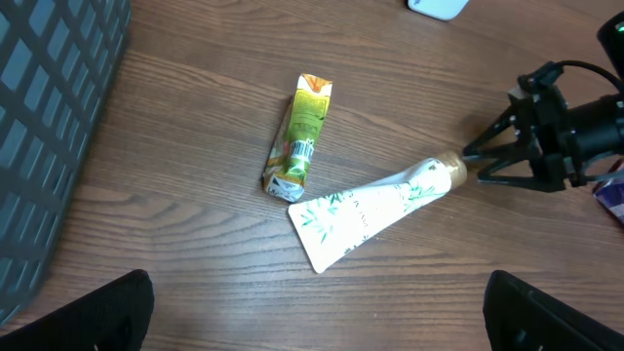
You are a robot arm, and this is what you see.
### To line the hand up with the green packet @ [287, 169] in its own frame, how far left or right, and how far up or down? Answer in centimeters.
left 2.6 centimeters / down 5.9 centimeters

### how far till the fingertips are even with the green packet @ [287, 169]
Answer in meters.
approximately 0.213 meters

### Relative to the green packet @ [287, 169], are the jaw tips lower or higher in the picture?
lower

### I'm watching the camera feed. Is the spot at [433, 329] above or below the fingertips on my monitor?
below

